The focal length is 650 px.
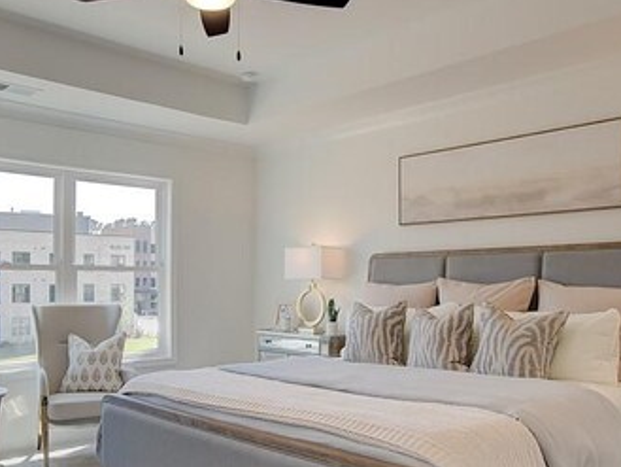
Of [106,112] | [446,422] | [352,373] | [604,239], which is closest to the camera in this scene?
[446,422]

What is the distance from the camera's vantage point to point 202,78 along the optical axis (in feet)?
16.2

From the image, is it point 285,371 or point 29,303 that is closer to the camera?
point 285,371

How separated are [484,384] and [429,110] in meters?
2.45

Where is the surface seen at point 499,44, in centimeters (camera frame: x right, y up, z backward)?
(101, 101, -375)

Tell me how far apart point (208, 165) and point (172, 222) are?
655 millimetres

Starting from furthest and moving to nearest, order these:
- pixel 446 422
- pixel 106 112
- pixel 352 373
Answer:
pixel 106 112, pixel 352 373, pixel 446 422

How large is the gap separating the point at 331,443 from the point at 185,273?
354 centimetres

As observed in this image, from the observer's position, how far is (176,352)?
552 centimetres

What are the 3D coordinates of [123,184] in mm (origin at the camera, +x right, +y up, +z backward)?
(-1589, 408, -5420)

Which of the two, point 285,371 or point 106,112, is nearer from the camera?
point 285,371

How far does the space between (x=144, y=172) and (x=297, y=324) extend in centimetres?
182

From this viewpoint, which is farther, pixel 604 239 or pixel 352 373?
pixel 604 239

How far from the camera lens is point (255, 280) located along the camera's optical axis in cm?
618

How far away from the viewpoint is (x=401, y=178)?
507cm

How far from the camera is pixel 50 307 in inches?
178

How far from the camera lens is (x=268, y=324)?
6031 mm

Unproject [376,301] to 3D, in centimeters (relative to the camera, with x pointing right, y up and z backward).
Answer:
(47, -50, -476)

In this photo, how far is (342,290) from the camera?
17.9 ft

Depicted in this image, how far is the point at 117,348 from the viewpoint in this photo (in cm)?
450

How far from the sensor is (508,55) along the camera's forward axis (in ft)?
12.7

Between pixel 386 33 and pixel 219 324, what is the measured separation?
9.62ft

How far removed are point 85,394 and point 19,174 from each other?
177cm
